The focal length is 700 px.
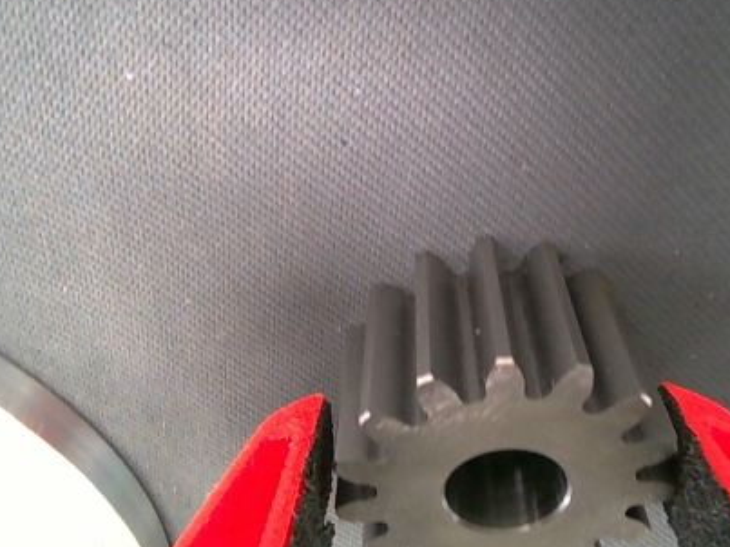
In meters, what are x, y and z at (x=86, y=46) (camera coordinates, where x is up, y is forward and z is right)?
(0.027, 0.084, -0.033)

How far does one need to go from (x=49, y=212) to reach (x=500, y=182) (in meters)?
0.060

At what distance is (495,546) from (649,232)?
0.047 metres

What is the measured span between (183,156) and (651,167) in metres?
0.060

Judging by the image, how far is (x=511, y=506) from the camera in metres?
0.090

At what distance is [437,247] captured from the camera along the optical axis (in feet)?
0.316

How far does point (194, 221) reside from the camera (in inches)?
3.77

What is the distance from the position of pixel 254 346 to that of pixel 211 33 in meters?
0.046

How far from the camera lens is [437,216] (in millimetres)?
93

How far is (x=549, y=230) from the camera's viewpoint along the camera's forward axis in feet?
0.307

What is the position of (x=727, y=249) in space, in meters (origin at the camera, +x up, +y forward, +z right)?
(0.003, 0.094, 0.051)

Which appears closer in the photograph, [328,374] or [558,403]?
[558,403]

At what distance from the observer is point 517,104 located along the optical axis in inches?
3.31

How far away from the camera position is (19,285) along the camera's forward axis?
102mm

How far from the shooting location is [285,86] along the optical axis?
0.278 feet

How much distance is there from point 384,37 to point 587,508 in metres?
0.062

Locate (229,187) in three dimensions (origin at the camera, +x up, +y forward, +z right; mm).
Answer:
(11, 92, -17)

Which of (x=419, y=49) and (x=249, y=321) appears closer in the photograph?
(x=419, y=49)

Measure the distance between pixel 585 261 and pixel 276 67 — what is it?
49 millimetres

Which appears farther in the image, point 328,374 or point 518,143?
point 328,374

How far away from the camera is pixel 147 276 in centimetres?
10.1
